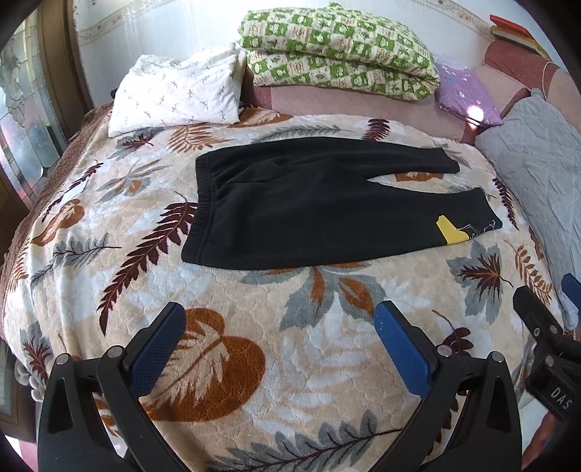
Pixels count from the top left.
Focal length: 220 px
1. Estimate the extra distance from the camera to the surface at <163, 127> compared with the surface at <430, 179>. Use centimeters.
12.9
2. Is the surface at <374, 402> or the black pants at <327, 207> the nearer one?
surface at <374, 402>
3. In this picture, how far from the camera is the surface at <113, 205> in centimeters?
30.5
4. Please report the distance between the lens and the surface at <125, 184>. Use centimeters.
34.5
5. Estimate the camera's range to the surface at <338, 200>. Use centimeters.
28.5
6. I'm wondering how far the surface at <125, 184> is from the black pants at <327, 207>. Use centimeters.
36.7
